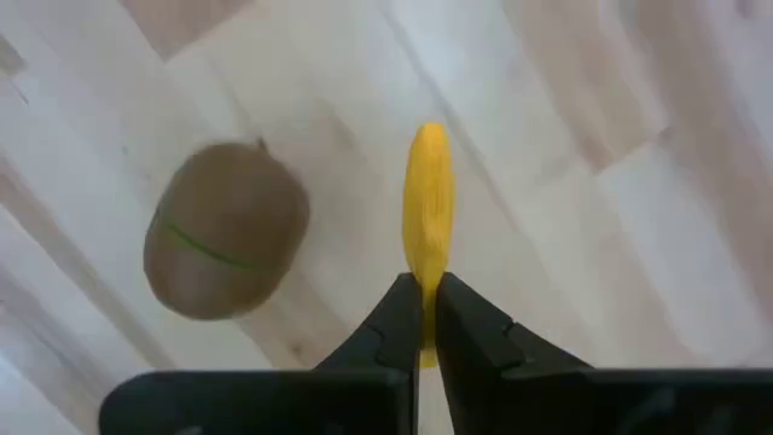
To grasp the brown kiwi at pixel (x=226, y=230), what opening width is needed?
It's about 47 mm across.
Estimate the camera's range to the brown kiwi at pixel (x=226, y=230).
Close to 127 mm.
